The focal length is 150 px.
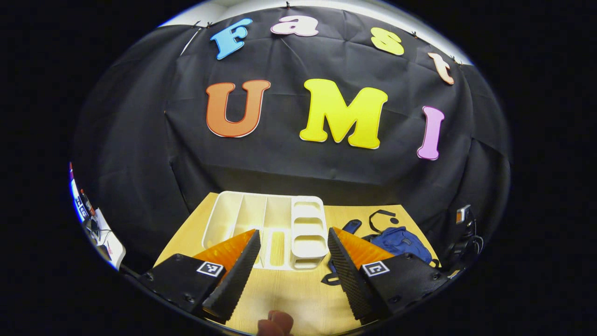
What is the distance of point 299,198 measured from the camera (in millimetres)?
457

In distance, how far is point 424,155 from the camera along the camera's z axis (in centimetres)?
51.5

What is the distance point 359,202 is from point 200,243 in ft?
2.437

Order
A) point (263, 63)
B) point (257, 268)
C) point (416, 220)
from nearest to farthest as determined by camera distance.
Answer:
1. point (257, 268)
2. point (263, 63)
3. point (416, 220)

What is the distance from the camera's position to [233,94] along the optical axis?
0.484m

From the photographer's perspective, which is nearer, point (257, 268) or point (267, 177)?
point (257, 268)

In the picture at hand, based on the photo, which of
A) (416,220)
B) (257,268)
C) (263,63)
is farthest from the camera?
(416,220)

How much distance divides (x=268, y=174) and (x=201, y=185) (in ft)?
1.385

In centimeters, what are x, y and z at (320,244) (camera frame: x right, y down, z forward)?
(6.1, 22.4, 34.2)

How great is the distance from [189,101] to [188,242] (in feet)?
2.181

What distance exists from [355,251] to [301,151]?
0.533 metres

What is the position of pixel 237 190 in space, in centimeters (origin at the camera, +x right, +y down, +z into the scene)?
(-30.5, 12.0, 70.5)

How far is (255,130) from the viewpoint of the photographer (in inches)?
22.05

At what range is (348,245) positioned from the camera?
0.329 ft

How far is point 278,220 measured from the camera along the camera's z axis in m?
0.506

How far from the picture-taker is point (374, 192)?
0.654 metres

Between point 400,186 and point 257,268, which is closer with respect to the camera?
point 257,268

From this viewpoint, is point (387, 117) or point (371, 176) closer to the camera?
point (387, 117)

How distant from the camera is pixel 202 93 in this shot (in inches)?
18.19

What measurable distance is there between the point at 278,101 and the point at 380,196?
69.1 cm

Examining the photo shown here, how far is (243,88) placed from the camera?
47.5cm

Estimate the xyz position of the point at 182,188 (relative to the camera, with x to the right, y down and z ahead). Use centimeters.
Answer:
(-67.8, 12.2, 67.0)

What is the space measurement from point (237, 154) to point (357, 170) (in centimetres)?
53.2
